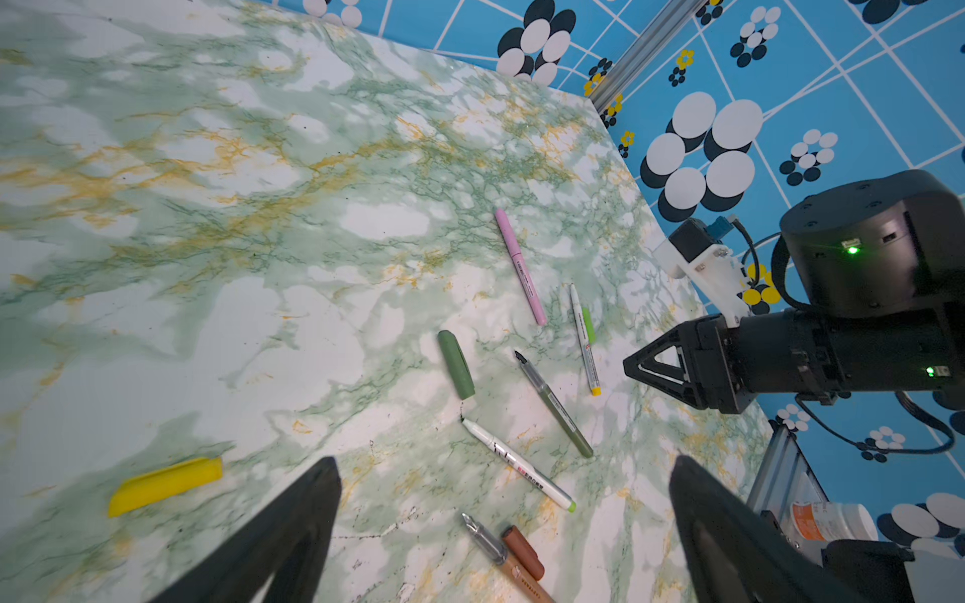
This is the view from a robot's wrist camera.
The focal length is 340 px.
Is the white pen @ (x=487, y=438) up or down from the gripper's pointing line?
Down

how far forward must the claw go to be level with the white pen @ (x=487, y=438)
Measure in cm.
13.5cm

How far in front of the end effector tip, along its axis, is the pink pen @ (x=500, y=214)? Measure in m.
0.330m

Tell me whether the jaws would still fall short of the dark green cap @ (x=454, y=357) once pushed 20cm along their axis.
No

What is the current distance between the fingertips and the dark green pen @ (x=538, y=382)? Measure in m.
0.247m

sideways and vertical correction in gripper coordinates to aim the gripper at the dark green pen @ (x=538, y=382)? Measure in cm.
3.7cm to the right, 14.7cm down

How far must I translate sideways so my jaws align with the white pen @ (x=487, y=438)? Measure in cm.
1.1cm to the left

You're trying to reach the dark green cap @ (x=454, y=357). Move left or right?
Left

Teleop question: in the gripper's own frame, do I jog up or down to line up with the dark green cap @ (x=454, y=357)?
Down

